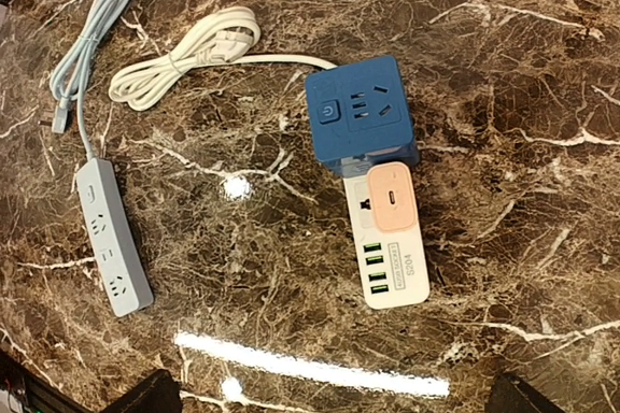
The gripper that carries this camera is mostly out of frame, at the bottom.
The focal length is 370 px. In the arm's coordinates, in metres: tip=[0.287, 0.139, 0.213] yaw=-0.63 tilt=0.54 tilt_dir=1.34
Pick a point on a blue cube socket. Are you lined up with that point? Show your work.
Blue cube socket: at (362, 128)
Where the gripper would land: (390, 291)
Error right in the image ≈ -0.009 m
Error up in the image ≈ 0.105 m
Image right, in the arm's axes = (cos(yaw), sin(yaw)) = (cos(-0.63), sin(-0.63)) = (0.808, -0.589)
Image up, in the arm's axes = (-sin(yaw), cos(yaw)) = (0.589, 0.808)
Move = error right × image right + error up × image up = -0.009 × (0.808, -0.589) + 0.105 × (0.589, 0.808) = (0.055, 0.090) m
Target = tip + move = (0.287, 0.139) + (0.055, 0.090) = (0.342, 0.229) m
Length of the move = √(0.055² + 0.090²) = 0.105 m
Lined up (within 0.02 m)? 0.105 ≥ 0.02, so no
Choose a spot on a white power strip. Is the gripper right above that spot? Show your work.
White power strip: at (125, 282)
Where the gripper would land: (390, 291)
Error right in the image ≈ -0.261 m
Error up in the image ≈ -0.008 m, ignoring height (the point only appears above the landing spot because of the viewpoint)
Image right, in the arm's axes = (cos(yaw), sin(yaw)) = (cos(-0.63), sin(-0.63)) = (0.808, -0.589)
Image up, in the arm's axes = (-sin(yaw), cos(yaw)) = (0.589, 0.808)
Move = error right × image right + error up × image up = -0.261 × (0.808, -0.589) + (-0.008) × (0.589, 0.808) = (-0.216, 0.147) m
Target = tip + move = (0.287, 0.139) + (-0.216, 0.147) = (0.071, 0.286) m
Length of the move = √((-0.216)² + 0.147²) = 0.261 m
Lined up (within 0.02 m)? 0.261 ≥ 0.02, so no
